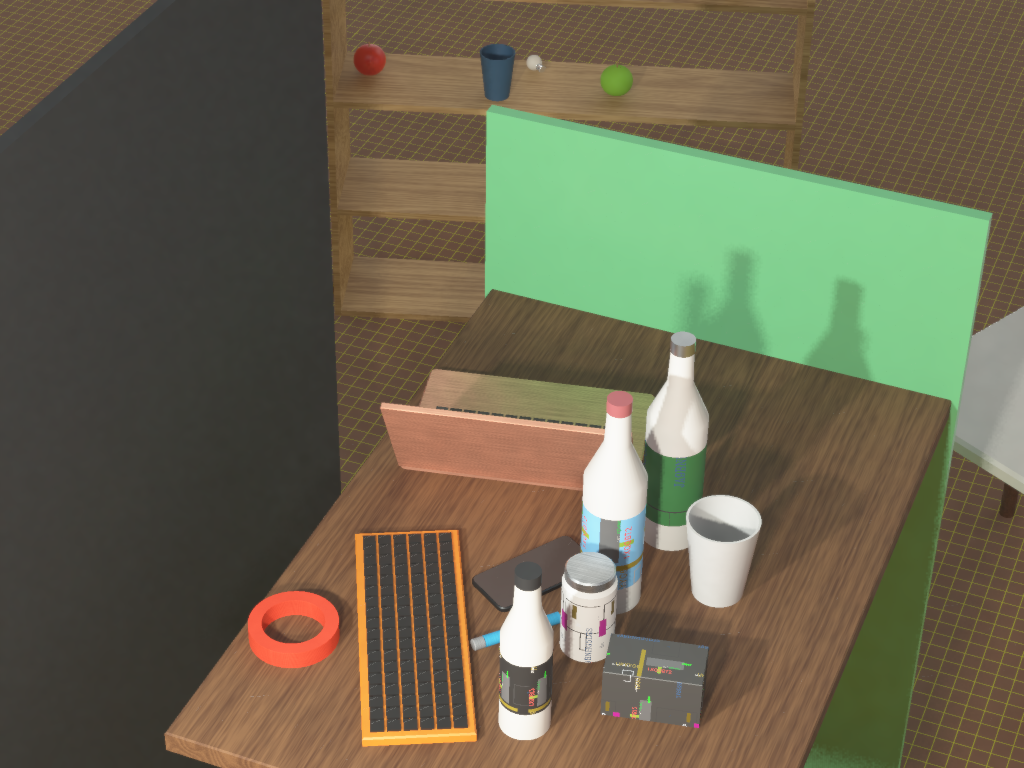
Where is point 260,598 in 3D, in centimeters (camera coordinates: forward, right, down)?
(348.6, -38.6, 32.9)

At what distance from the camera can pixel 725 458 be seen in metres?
3.007

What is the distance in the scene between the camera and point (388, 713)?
2597 millimetres

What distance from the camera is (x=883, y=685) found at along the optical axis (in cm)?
345.9

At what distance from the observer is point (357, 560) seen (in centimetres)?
281.2

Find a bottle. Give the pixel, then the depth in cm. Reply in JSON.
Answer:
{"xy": [675, 449], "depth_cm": 275.9}

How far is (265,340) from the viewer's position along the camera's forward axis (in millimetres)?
3269

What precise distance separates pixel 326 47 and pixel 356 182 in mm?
375

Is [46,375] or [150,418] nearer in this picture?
[46,375]

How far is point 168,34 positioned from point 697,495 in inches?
33.95

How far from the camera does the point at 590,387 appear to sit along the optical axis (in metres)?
3.108

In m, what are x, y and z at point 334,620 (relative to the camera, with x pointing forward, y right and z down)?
(2.710, -0.212, 0.282)

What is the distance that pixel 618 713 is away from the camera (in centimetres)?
261.8

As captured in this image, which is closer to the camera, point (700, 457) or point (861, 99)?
point (700, 457)

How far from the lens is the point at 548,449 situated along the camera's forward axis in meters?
2.836

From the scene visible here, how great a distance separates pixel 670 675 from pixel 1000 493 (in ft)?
5.837

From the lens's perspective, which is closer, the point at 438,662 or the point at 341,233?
the point at 438,662

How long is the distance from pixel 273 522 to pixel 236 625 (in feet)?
0.545
